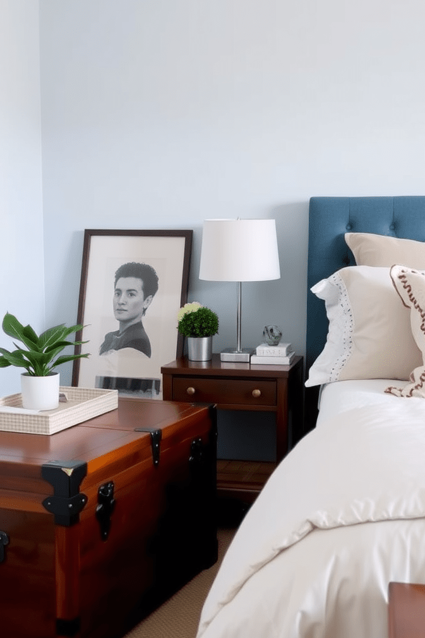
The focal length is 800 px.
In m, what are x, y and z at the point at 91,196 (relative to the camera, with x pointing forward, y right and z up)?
(3.78, -0.57, 0.58)

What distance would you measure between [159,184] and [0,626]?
7.01 feet

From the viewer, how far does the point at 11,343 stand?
3514 millimetres

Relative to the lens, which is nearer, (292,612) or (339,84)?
(292,612)

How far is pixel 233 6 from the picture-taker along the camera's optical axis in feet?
11.6

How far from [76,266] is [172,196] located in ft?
1.93

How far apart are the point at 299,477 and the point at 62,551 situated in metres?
0.78

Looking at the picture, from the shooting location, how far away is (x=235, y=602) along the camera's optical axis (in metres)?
1.35

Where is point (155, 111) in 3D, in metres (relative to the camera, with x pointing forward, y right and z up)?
(3.66, -0.26, 0.94)

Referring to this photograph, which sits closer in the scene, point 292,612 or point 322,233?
point 292,612

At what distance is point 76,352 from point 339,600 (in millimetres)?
2642

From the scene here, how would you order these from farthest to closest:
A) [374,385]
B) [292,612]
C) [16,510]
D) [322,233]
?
[322,233] → [374,385] → [16,510] → [292,612]

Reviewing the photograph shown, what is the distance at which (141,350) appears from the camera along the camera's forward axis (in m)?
3.67

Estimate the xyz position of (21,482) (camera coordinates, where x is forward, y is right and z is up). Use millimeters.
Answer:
(2099, -506, -433)

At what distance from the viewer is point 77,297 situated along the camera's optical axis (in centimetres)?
385

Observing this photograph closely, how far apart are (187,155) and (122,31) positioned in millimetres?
650

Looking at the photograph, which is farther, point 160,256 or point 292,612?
point 160,256

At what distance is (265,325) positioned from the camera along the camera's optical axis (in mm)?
3616

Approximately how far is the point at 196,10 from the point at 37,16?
77 cm

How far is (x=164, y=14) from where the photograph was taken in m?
3.62

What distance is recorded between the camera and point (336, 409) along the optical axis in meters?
2.32

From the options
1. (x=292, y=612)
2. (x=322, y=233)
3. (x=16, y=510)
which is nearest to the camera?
(x=292, y=612)

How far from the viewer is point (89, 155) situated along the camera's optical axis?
12.3 ft
